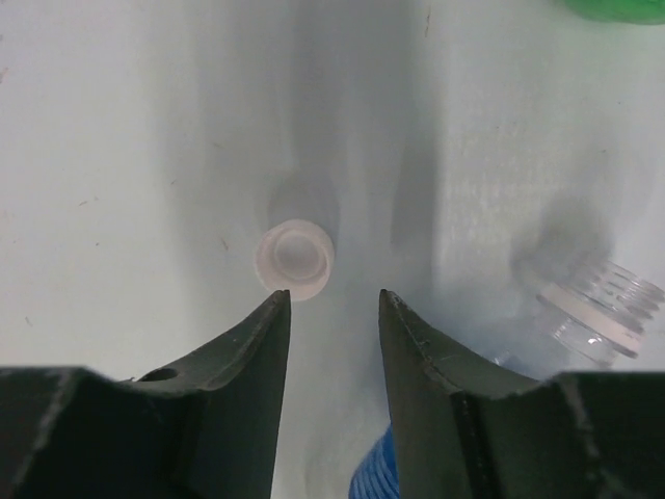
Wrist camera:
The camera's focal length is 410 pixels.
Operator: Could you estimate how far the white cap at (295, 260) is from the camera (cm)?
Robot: Roughly 17.2 cm.
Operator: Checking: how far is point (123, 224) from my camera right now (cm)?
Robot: Roughly 18.3 cm.
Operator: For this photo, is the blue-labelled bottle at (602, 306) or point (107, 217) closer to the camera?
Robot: The blue-labelled bottle at (602, 306).
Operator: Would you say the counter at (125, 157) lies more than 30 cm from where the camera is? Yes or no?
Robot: No.
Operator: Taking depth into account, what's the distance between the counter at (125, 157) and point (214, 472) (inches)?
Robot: Roughly 5.9 in.
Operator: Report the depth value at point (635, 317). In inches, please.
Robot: Roughly 6.0 in.
